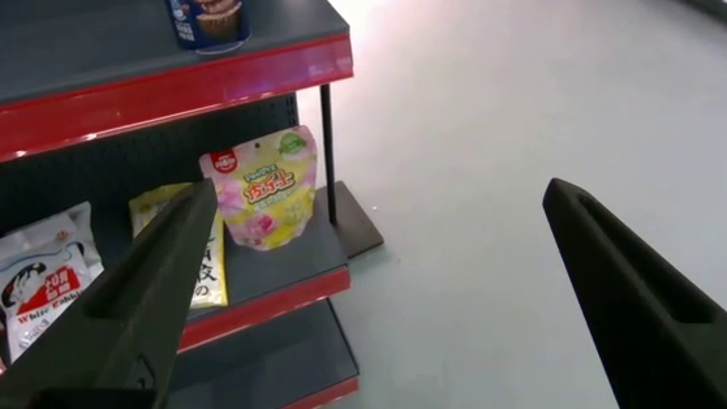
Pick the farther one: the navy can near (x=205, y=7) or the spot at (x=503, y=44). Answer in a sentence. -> Of the navy can near (x=205, y=7) and the spot at (x=503, y=44), the one with the larger depth is the spot at (x=503, y=44).
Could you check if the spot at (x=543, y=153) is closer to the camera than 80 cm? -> No.
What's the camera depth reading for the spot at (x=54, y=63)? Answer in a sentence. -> Looking through the camera, the spot at (x=54, y=63) is about 33.6 cm away.
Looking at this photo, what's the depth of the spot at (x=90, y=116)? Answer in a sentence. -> From the lens, the spot at (x=90, y=116) is about 32.3 cm away.
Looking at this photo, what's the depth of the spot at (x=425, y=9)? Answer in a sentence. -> The spot at (x=425, y=9) appears at a camera distance of 213.5 cm.
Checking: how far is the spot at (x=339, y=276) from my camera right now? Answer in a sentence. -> By my estimate, the spot at (x=339, y=276) is 73.1 cm from the camera.
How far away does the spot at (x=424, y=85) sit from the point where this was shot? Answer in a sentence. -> The camera sees the spot at (x=424, y=85) at a depth of 180.1 cm.
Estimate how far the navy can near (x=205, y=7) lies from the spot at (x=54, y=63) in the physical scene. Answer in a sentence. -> The distance of the spot at (x=54, y=63) from the navy can near (x=205, y=7) is about 13.6 cm.
